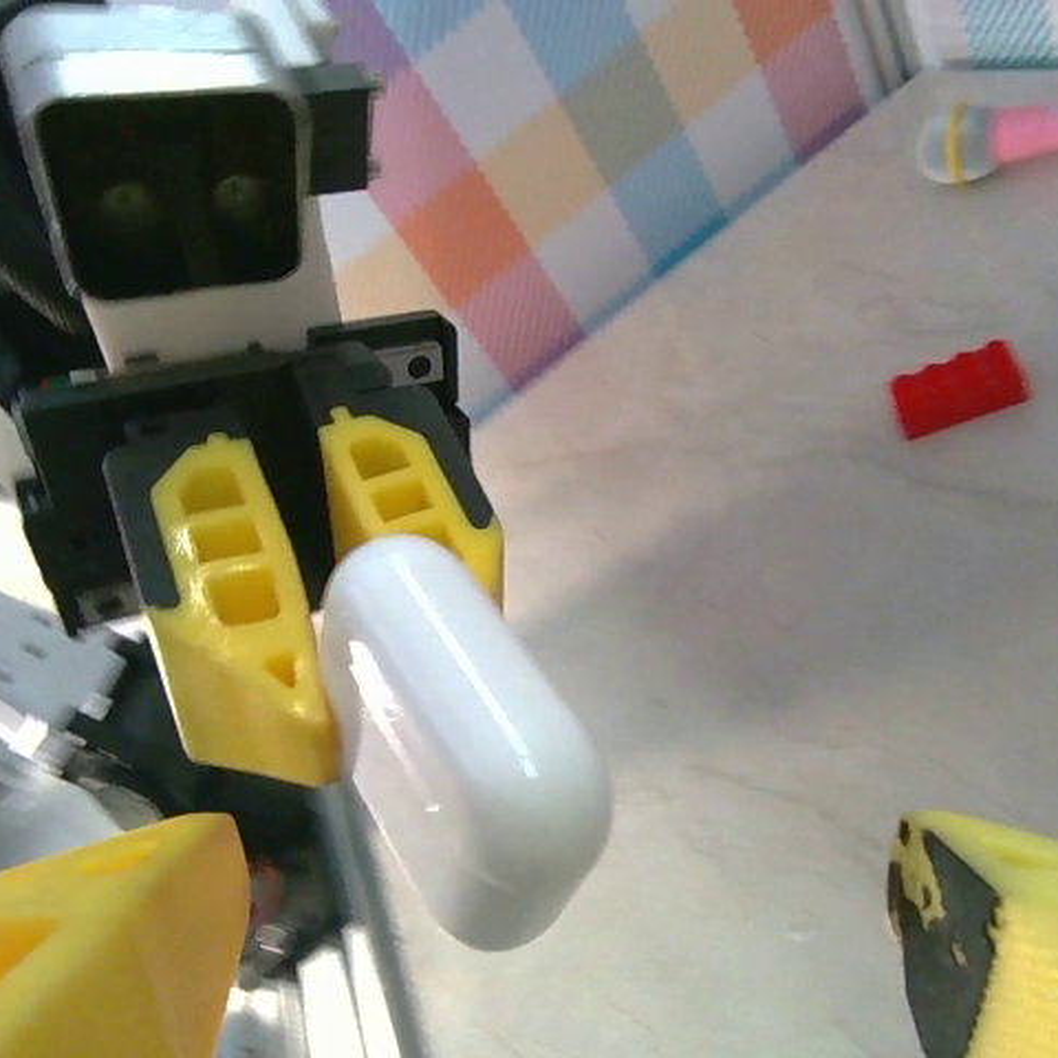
Prompt: Which side of the image would the case near (463, 739) move toward on its way to the red brick near (957, 389), the left or the right?
Response: right

Prompt: Is the width of the red brick near (957, 389) greater than 10 millimetres? True or false?
Response: true

Prompt: From the camera's point of view, does the case near (463, 739) need to move closer or farther to get to the red brick near (957, 389)?
Response: farther

Prompt: To reach the case near (463, 739) in this image, which way should the red brick near (957, 389) go vertically?
Response: down

